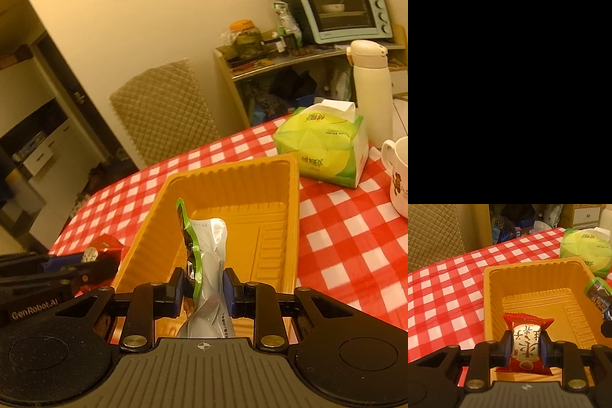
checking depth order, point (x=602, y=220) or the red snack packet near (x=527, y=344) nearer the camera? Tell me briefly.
the red snack packet near (x=527, y=344)
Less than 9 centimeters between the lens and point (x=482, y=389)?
Yes.
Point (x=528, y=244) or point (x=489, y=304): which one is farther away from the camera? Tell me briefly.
Point (x=528, y=244), it's more distant.
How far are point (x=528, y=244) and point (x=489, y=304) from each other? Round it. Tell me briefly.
About 32 centimeters, straight-line.
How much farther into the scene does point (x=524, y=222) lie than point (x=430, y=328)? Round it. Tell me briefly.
I'd say 76 centimeters.
